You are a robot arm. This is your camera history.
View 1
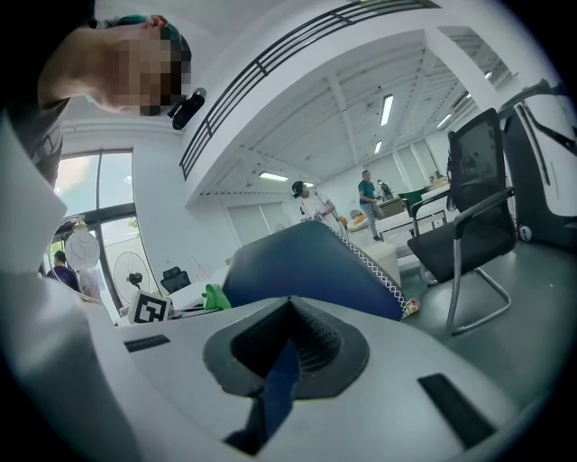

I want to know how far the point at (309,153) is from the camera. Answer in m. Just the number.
3.60
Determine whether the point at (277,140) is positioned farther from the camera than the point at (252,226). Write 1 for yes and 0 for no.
0
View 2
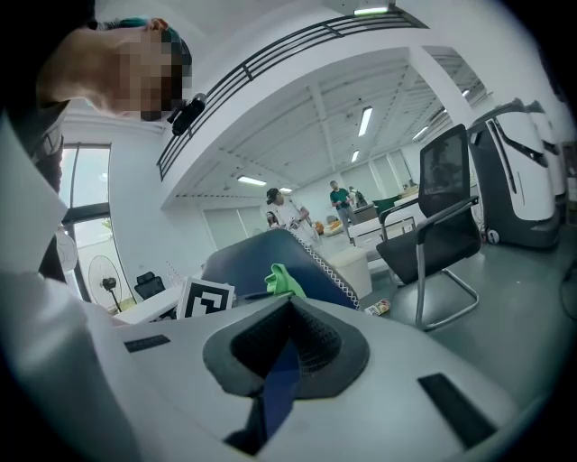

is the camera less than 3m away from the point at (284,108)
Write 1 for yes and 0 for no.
1
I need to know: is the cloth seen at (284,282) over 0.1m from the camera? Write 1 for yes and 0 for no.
1
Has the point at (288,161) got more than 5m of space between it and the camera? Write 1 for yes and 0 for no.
0
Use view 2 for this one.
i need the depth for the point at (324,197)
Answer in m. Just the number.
5.89
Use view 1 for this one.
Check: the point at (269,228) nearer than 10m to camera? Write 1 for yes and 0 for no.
1
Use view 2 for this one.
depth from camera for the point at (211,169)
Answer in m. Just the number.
2.69
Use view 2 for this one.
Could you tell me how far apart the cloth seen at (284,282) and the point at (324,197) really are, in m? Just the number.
6.05
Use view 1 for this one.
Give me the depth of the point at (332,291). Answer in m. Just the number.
0.23
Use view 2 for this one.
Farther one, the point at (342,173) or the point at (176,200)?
point at (342,173)
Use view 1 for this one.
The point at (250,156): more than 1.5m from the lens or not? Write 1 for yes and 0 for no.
1
